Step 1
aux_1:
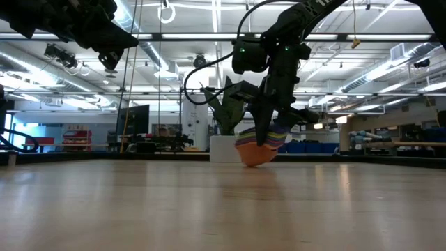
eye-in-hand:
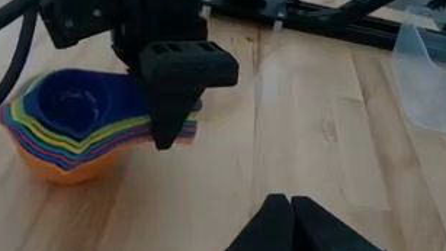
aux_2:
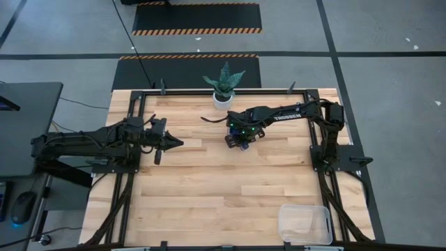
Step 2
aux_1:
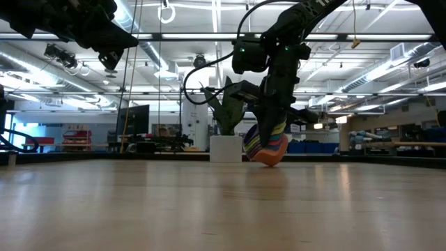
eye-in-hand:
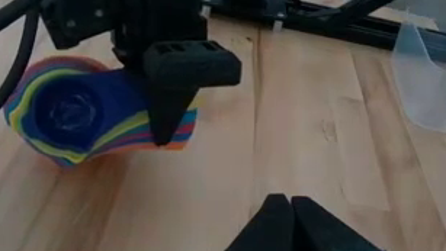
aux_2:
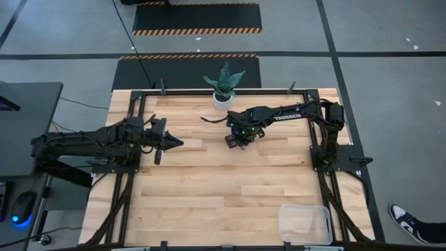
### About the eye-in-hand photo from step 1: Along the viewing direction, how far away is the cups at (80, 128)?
361 mm.

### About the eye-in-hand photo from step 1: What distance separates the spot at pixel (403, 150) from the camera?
512 mm.

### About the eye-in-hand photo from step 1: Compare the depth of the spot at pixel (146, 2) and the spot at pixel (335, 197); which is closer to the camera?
The spot at pixel (146, 2).

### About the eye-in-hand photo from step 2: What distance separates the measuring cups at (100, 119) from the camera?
359 mm.

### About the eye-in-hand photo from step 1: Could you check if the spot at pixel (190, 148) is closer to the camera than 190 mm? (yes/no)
No.

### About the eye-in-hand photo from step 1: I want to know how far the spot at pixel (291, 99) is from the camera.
555 mm.

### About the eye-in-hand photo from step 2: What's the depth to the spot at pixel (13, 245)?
340 mm.

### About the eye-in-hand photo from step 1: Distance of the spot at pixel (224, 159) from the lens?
452 mm.

